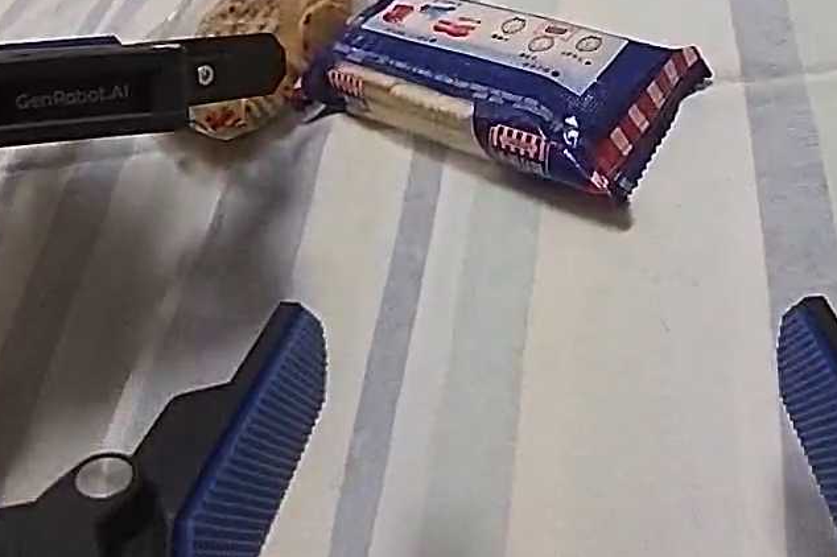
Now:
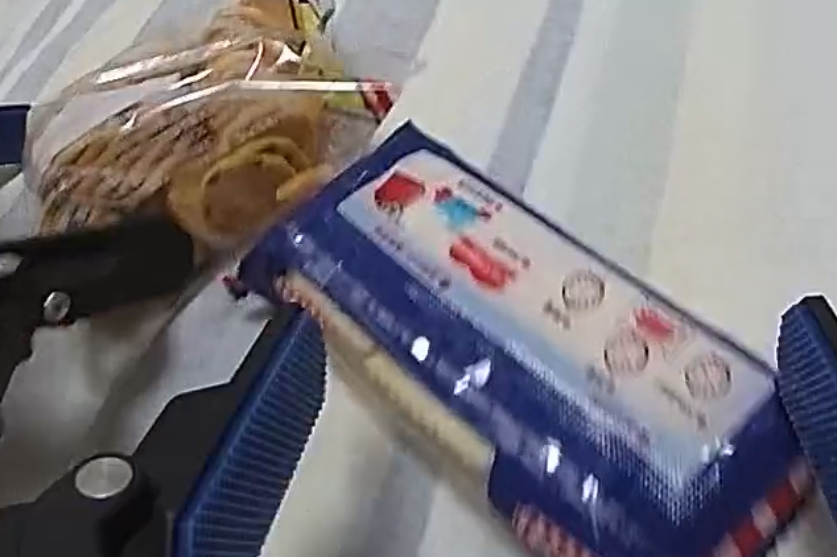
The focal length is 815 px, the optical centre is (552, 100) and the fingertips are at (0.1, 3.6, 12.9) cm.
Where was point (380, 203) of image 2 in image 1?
[389, 20]
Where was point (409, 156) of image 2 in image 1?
out of view
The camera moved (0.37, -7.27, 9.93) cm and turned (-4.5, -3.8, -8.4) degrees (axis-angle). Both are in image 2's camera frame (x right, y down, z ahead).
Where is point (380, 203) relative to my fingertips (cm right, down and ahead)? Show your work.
Same point in image 1: (389, 20)
Lens distortion: small
With the camera's turn undone = (389, 20) rotated by (4.5, 3.8, 8.4) degrees = (461, -63)
Shift in y = -63 - 203 = -266 px
Pixels from centre = -63 - 100 = -163 px
Depth = (focal length × move down - pixels from centre × move ahead) / shift = (815 × (-7.27) - (-163) × 9.93) / (-266) = (-5925.05 - (-1618.59)) / (-266) = -4306.46 / (-266) = 16.2 cm
Right of the camera = (x - centre x) × depth / focal length = (380 - 552) × 16.2 / 815 = -3.4 cm
Down from the camera = (y - centre y) × depth / focal length = (203 - 100) × 16.2 / 815 = 2.0 cm
Offset = (right, down, depth) - fingertips = (-3.4, 2.0, 16.2) - (0.1, 3.6, 12.9) = (-3.5, -1.6, 3.3) cm
Would the fingertips close on that exact spot? no
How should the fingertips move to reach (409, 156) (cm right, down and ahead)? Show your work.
Same point in image 1: out of view, so can't triangulate
Estimated depth ≈ 16.7 cm
Right of the camera = (x - centre x) × depth / focal length = (409 - 552) × 16.7 / 815 = -2.9 cm
Down from the camera = (y - centre y) × depth / focal length = (156 - 100) × 16.7 / 815 = 1.1 cm
Offset = (right, down, depth) - fingertips = (-2.9, 1.1, 16.7) - (0.1, 3.6, 12.9) = (-3.0, -2.5, 3.8) cm
Would the fingertips close on that exact spot? no
